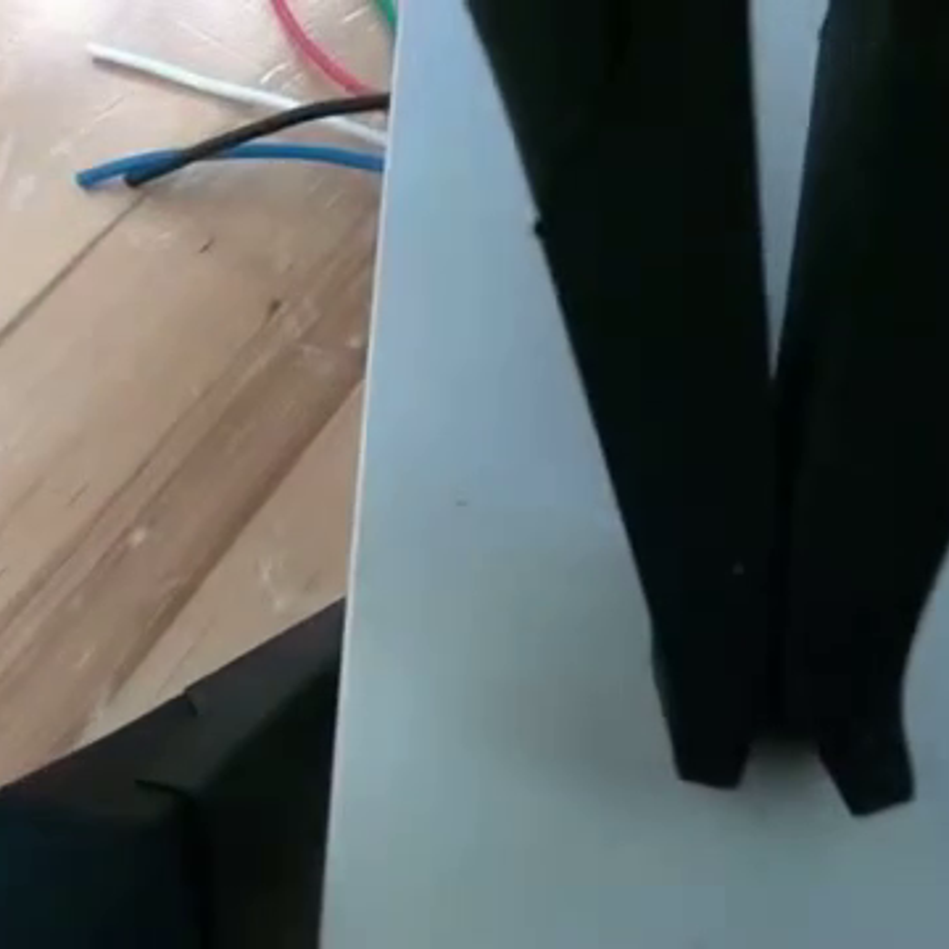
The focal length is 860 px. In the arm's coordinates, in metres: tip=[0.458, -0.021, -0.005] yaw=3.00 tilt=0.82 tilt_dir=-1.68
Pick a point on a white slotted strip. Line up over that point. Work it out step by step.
White slotted strip: pixel (504, 528)
Going straight down, the gripper lands at: (642, 626)
Offset right in the image ≈ -0.014 m
Offset up in the image ≈ -0.001 m
Image right, in the arm's axes = (cos(yaw), sin(yaw)) = (cos(3.00), sin(3.00)) = (-0.990, 0.141)
Image up, in the arm's axes = (-sin(yaw), cos(yaw)) = (-0.141, -0.990)
Move = offset right * image right + offset up * image up = -0.014 * (-0.990, 0.141) + (-0.001) * (-0.141, -0.990) = (0.014, -0.001) m
Goal = tip + move = (0.458, -0.021) + (0.014, -0.001) = (0.472, -0.022) m
Length of the move = sqrt(0.014^2 + (-0.001)^2) = 0.014 m
Lined up before the move (within 0.02 m)? 0.014 < 0.02, so yes
